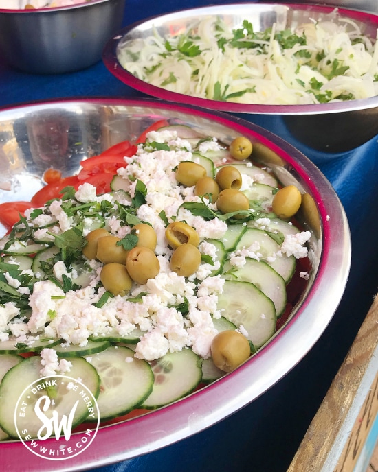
How far is the crumbled feta cheese near (295, 244) located from the tomato slice near (54, 190)? Measure in cm. A rough figure will do. Answer: 23 centimeters.
What distance is the crumbled feta cheese near (295, 244) from the camera at? Measure in cm. A rough figure will do. Answer: 46 centimeters.
I'm curious how wide the cucumber slice near (121, 381) is. Measure in cm. A rough figure will do. Answer: 4 centimeters.
How broad is the green olive near (229, 350)? Measure in cm. A rough figure will do. Answer: 2 centimeters.
How wide is the crumbled feta cheese near (295, 244) where the fingers would close on it? Measure in cm. A rough figure will do. Answer: 2 centimeters.
Estimate how far the cucumber slice near (121, 381) lies from the green olive near (229, 350) in the physical scene. Measure in cm. A rough figure will do. Answer: 6 centimeters.
